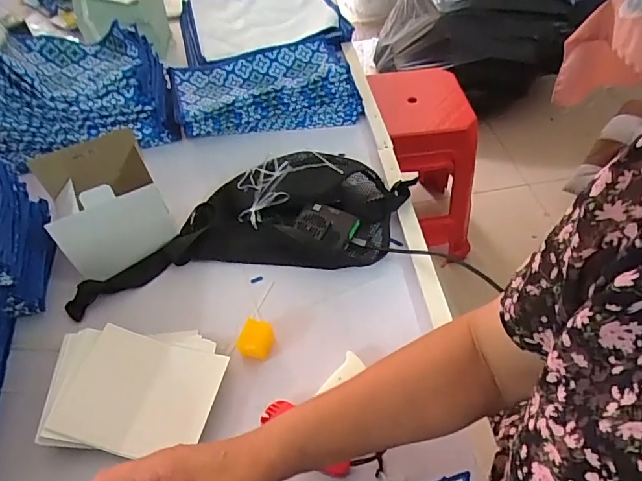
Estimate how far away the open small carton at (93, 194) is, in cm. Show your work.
Opposite edges: (71, 146), (128, 267)
Physical size ≈ 17.6 cm
Apparent size = √((128 - 71)² + (267 - 146)²) = 134 px
Focal length ≈ 470 px
Distance = focal length · physical size / apparent size = 470 · 17.6 / 134 = 61.7 cm
